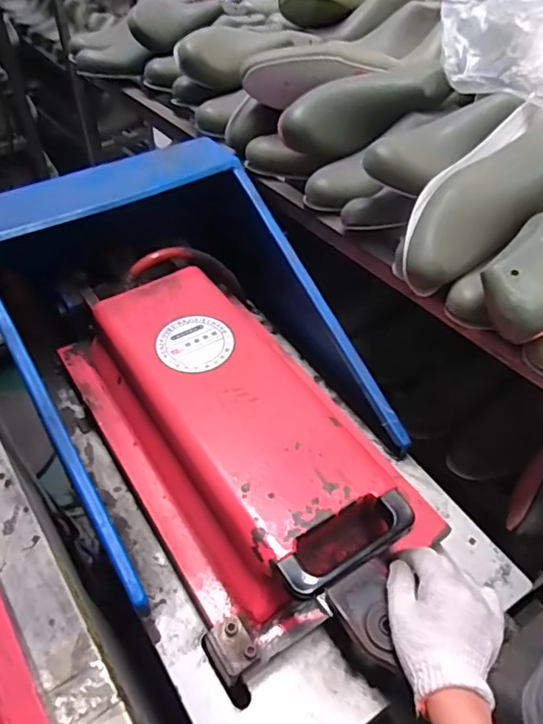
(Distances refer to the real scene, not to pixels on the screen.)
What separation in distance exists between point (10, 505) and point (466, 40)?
82.9cm

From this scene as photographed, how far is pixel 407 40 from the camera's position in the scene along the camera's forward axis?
102.7 centimetres

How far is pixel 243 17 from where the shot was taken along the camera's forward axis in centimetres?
102.6

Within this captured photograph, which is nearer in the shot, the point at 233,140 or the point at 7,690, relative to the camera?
the point at 7,690

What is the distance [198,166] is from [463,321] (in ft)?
1.438

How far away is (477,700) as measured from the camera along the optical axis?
1.429 ft

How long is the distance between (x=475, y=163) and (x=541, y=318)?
20.9cm

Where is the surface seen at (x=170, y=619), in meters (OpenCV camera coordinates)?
(-0.111, 0.284, 0.564)

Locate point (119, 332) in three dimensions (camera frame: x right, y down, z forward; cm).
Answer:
(-19.4, -3.7, 66.8)

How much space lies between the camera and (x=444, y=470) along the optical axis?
74.6cm

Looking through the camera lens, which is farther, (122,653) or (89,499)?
(122,653)

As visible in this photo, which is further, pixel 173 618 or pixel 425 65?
pixel 425 65

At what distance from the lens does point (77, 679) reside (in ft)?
1.716

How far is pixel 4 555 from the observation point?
1.973ft

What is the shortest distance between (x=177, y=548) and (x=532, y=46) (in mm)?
706

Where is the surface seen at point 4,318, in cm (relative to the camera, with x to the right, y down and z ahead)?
(-31.1, -4.9, 60.7)

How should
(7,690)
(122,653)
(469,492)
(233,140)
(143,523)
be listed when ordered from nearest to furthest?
(7,690), (143,523), (469,492), (233,140), (122,653)

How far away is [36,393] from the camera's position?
598mm

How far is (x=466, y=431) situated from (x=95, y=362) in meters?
0.539

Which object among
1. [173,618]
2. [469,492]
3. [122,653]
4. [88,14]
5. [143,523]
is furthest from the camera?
[88,14]

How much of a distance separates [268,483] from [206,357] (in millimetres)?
187

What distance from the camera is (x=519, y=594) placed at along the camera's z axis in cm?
60.5

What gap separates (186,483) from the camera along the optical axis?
23.43 inches
